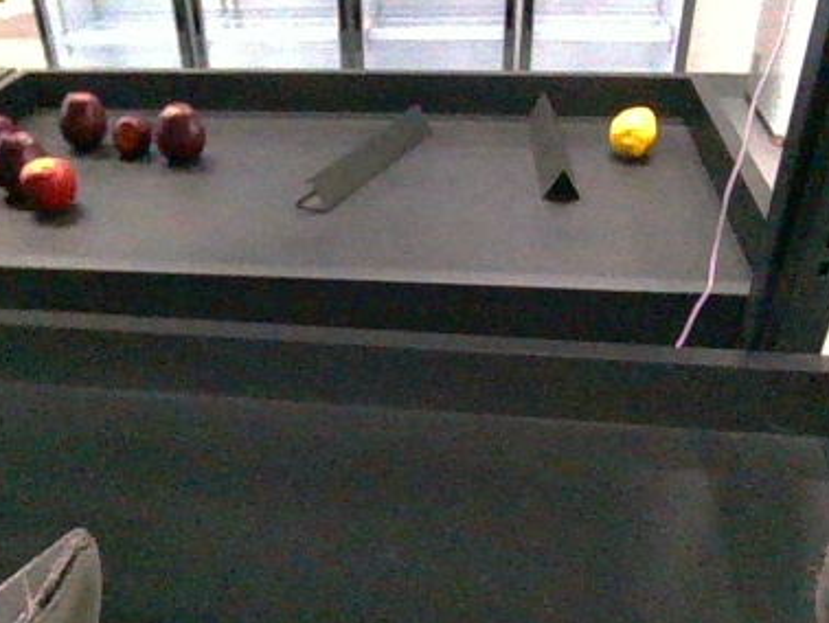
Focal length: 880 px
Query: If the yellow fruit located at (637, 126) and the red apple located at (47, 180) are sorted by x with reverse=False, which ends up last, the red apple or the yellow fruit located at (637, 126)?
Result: the yellow fruit
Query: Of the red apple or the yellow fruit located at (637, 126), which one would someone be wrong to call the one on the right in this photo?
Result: the red apple
